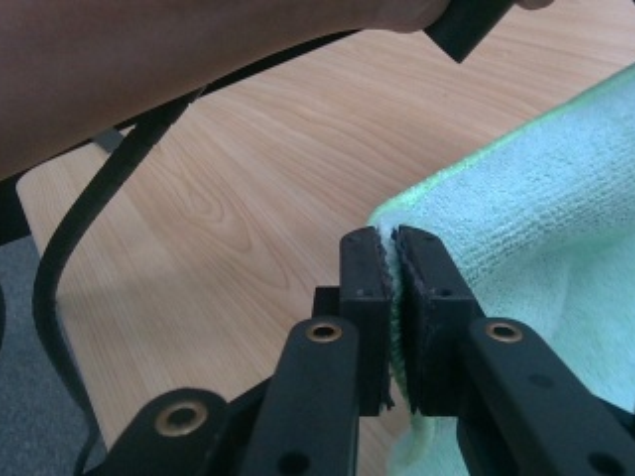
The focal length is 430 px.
Operator: Depth estimate for the spot at (10, 282), please.
Robot: 125.6 centimetres
Operator: How far from the camera would you say the spot at (54, 401) is?
Robot: 97.4 centimetres
Operator: From the camera, how far is the spot at (445, 199)?
Robot: 12.3 centimetres
Operator: Of the spot at (266, 187) and the spot at (604, 197), is the latter farther from the camera?
Robot: No
